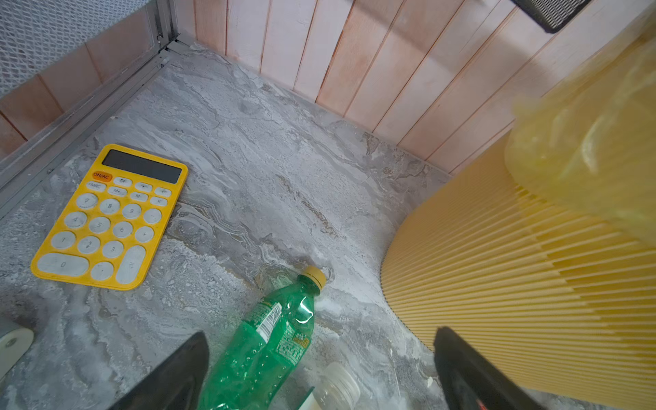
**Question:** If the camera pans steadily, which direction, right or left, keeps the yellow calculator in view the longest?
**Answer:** left

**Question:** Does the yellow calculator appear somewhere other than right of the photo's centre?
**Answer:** yes

